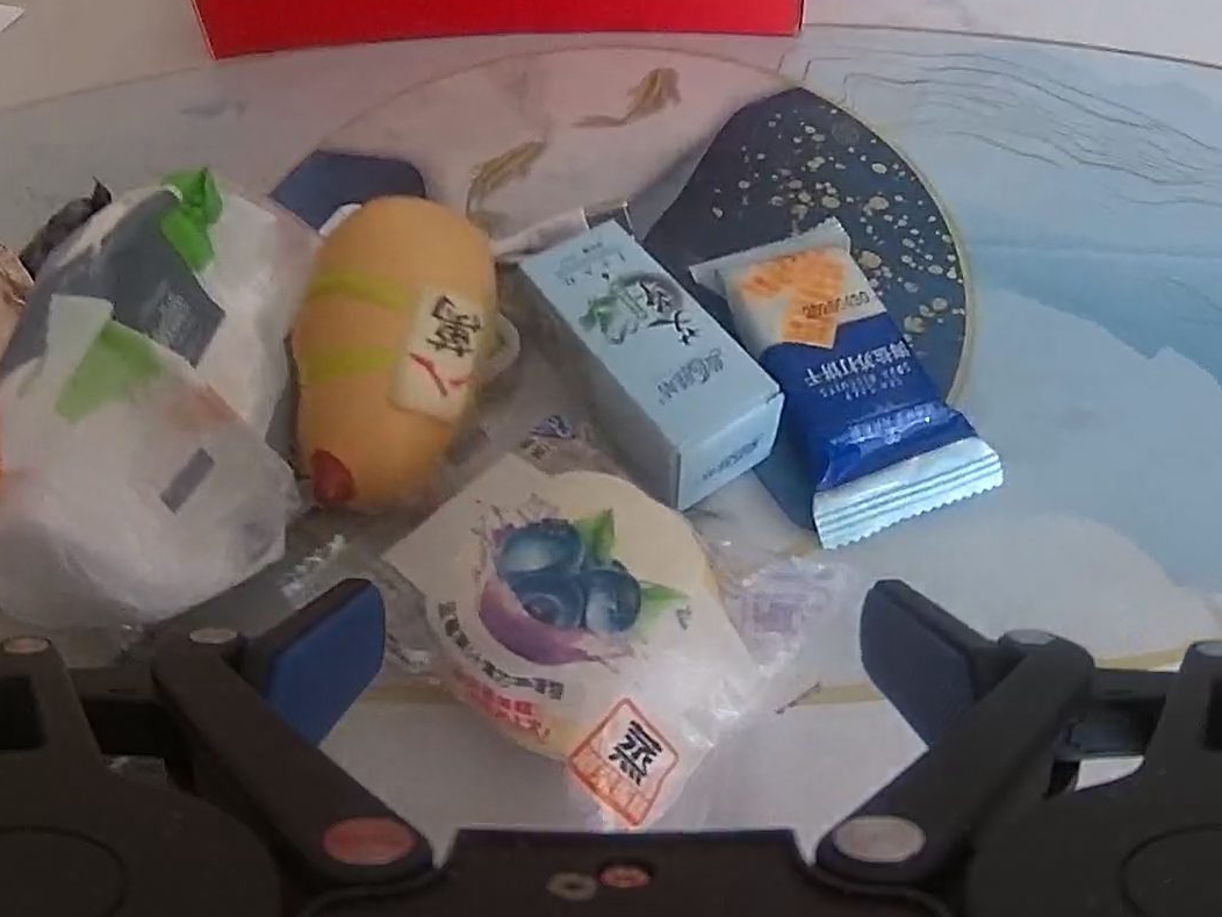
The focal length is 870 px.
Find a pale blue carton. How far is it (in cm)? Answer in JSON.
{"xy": [688, 406], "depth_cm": 18.9}
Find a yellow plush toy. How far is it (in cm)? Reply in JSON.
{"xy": [397, 316], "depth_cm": 18.1}
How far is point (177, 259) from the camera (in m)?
0.175
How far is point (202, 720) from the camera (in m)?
0.069
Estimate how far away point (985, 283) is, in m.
0.252
